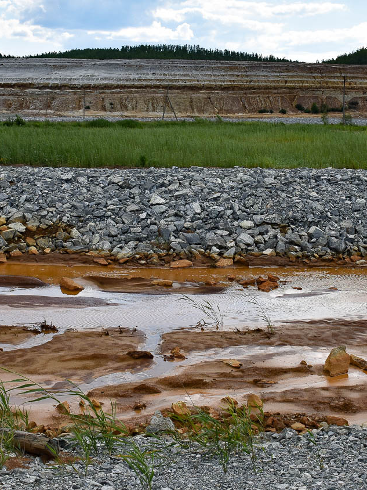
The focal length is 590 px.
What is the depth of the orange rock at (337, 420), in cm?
505.9
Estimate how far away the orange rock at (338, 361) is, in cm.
634.4
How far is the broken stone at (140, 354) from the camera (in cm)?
672.1
